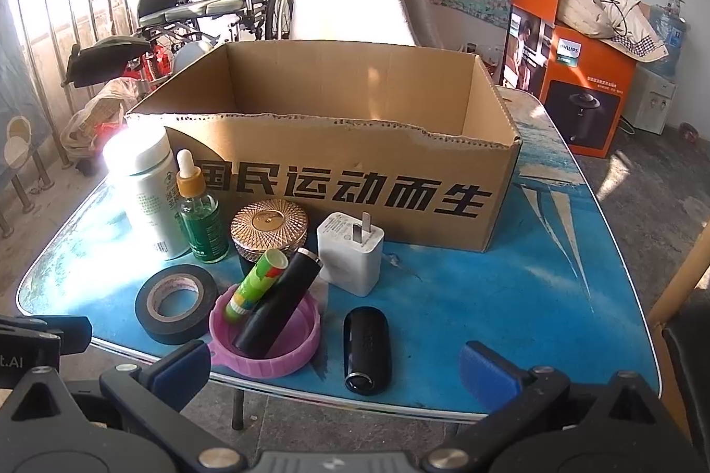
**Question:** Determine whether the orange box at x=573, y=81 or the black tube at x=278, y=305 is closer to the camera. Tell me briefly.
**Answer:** The black tube.

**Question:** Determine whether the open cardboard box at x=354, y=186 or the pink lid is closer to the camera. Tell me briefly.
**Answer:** The pink lid.

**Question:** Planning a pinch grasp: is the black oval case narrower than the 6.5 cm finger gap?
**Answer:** yep

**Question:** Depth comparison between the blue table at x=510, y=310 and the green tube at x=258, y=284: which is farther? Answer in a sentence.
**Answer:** The blue table is deeper.

